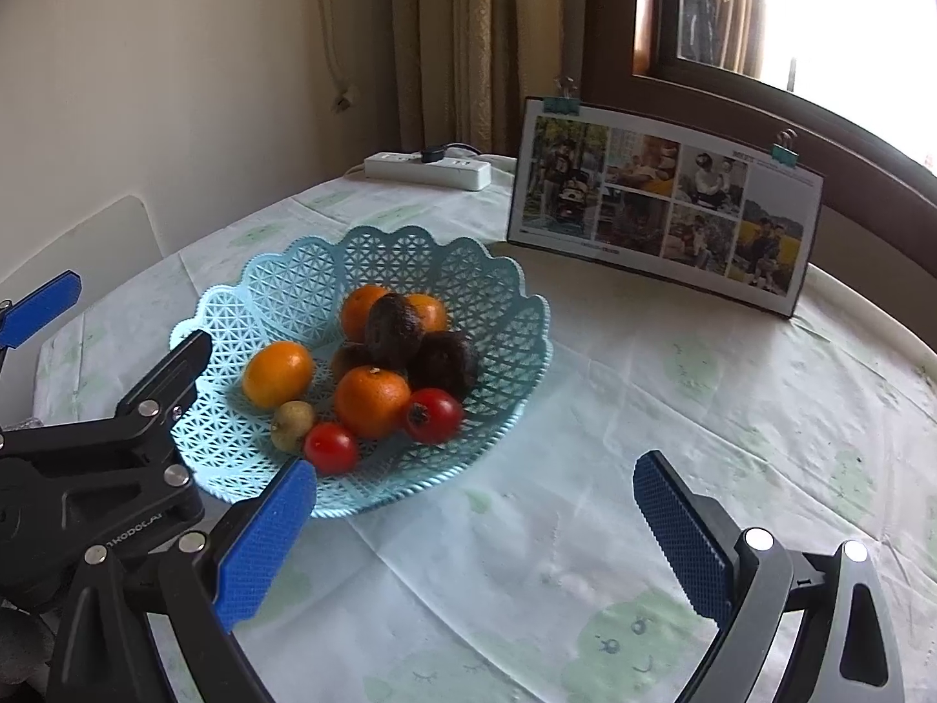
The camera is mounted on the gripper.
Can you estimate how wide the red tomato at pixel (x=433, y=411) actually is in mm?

26

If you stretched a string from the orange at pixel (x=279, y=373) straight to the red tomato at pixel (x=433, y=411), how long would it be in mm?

92

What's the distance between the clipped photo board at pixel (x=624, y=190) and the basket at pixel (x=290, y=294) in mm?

285

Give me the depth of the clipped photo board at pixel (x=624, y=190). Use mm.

313

